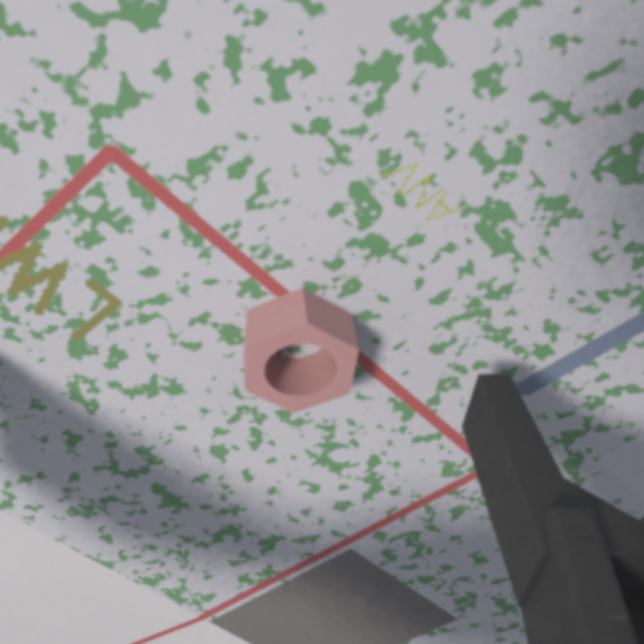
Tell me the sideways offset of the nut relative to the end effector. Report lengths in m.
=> Right by 0.017 m.
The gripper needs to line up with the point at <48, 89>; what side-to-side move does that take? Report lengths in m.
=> Left by 0.025 m.
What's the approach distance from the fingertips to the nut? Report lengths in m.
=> 0.006 m.
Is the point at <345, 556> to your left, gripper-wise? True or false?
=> False.
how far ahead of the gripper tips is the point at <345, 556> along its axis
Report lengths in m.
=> 0.010 m.
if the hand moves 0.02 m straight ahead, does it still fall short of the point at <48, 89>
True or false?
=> False.
